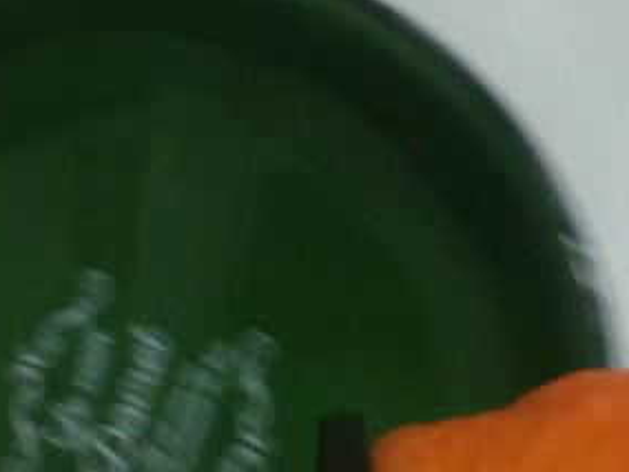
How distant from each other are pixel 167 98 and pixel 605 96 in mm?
107

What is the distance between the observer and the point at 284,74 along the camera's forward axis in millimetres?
326

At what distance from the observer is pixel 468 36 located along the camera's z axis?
332 mm

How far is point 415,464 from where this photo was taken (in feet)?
0.505

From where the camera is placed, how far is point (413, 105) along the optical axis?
0.315 m

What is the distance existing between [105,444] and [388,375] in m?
0.070

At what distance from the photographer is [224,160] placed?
327mm

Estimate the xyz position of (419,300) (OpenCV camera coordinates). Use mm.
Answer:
(25, 15, 318)

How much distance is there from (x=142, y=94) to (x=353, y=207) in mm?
59

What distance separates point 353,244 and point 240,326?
3.4 centimetres

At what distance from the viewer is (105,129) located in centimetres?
33.0

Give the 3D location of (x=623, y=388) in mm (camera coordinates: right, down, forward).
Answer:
(36, 18, 158)

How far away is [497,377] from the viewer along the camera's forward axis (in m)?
0.308

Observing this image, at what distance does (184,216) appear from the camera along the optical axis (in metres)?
0.326

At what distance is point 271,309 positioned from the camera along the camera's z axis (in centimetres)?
32.2

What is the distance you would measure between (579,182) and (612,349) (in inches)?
1.75

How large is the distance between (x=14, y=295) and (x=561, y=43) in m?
0.148

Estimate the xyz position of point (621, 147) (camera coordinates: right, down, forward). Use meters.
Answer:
(0.074, -0.021, 0.326)
